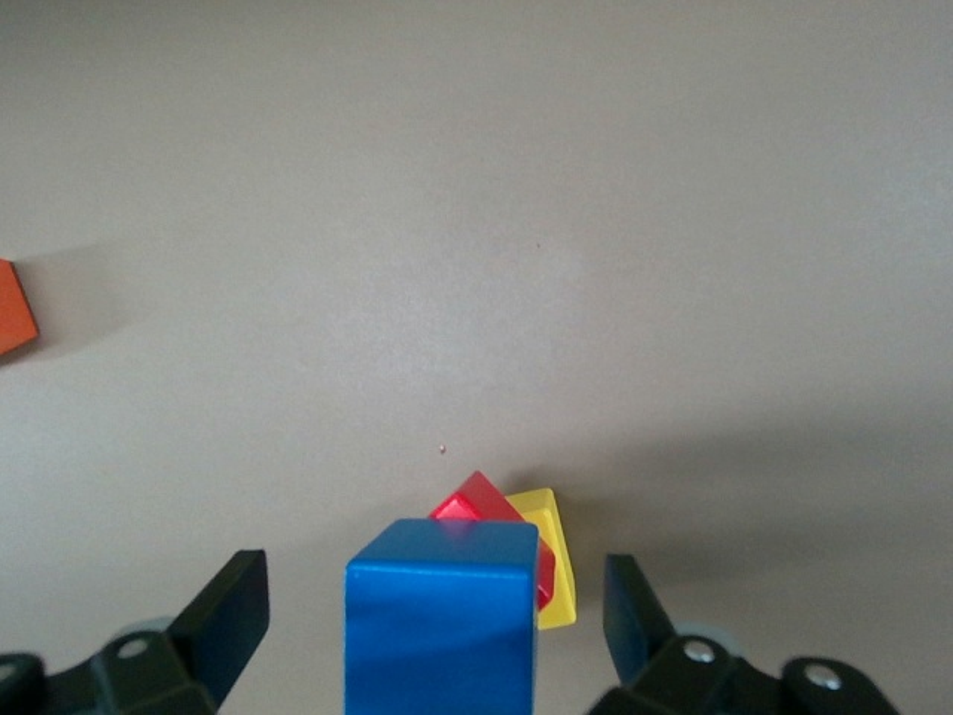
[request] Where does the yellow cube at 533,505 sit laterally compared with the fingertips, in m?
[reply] Probably 0.036 m right.
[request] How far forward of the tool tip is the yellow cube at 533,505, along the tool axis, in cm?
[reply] Approximately 9.2 cm.
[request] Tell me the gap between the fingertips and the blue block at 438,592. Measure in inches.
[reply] About 0.9 in.
